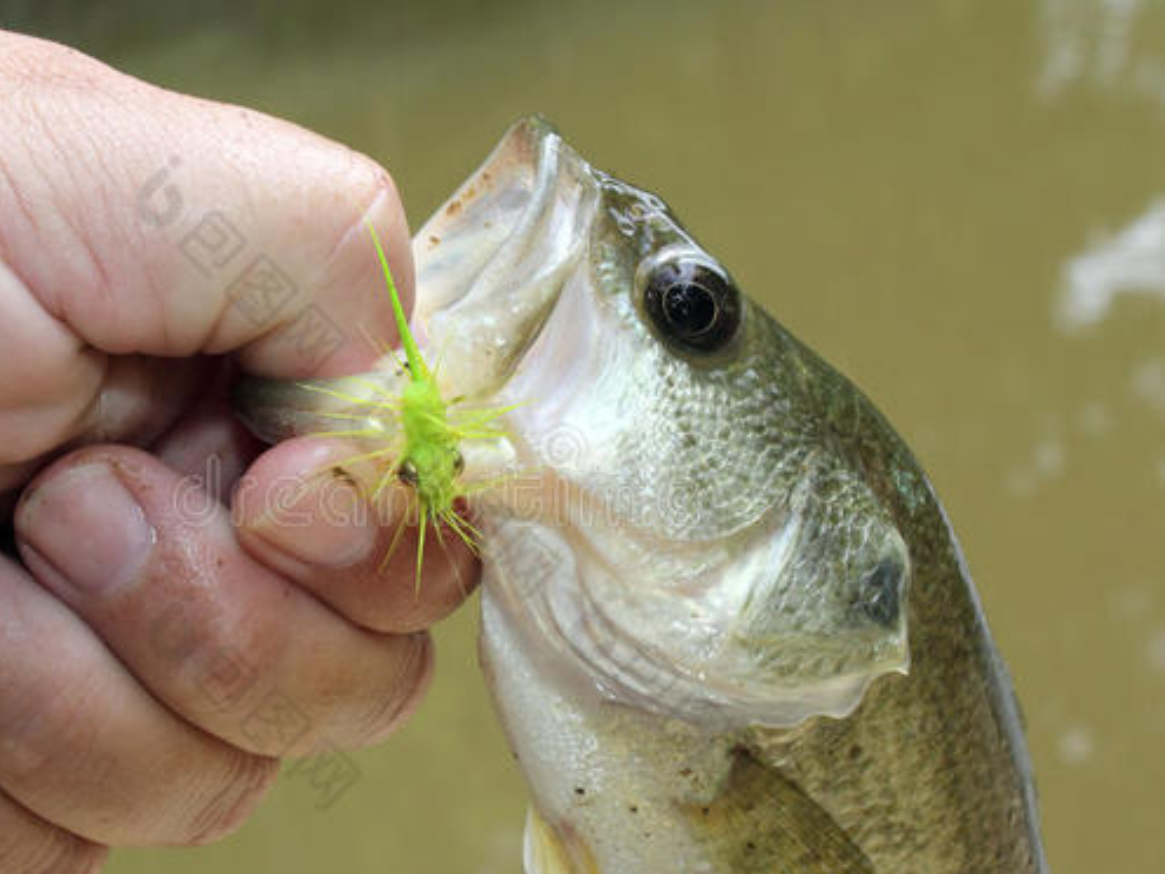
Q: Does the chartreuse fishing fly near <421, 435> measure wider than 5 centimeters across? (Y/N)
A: N
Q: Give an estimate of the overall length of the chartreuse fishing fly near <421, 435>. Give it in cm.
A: Approx. 4.4 centimeters
